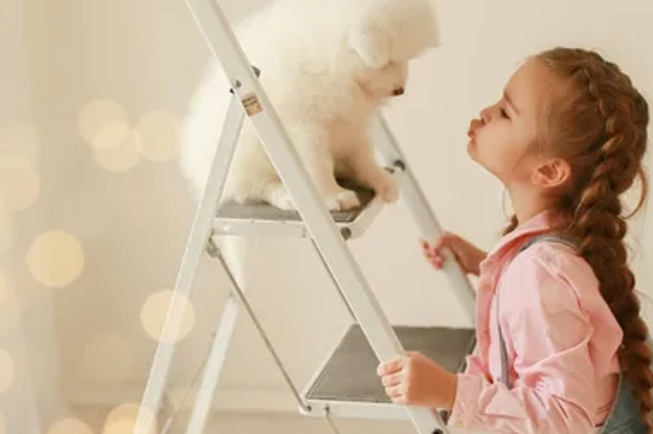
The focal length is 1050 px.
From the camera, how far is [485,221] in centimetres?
199

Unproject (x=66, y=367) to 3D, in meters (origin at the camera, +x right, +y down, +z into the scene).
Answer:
(-0.55, 0.32, 2.23)

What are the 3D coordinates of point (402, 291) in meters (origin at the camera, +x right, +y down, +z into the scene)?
(0.15, 0.15, 2.07)

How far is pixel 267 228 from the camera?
116 cm

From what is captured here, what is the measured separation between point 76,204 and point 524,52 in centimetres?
94

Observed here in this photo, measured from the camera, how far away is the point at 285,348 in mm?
2152

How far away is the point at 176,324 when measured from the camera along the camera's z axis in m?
1.21

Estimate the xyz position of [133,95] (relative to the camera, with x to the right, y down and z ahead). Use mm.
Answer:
(-374, -236, 2045)

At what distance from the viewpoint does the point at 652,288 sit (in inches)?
77.9

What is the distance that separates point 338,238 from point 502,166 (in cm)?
22

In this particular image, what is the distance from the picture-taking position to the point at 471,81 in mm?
1919

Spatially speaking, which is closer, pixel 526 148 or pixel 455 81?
pixel 526 148

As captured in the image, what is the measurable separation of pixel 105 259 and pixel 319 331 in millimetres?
463

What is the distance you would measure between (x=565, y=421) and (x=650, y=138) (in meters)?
1.00

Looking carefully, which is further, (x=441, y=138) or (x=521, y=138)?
(x=441, y=138)

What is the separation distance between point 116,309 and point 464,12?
940 mm

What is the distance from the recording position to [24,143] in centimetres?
197

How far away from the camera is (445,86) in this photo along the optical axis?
1.93 metres

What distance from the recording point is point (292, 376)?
216 cm

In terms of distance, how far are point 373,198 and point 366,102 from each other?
13 cm
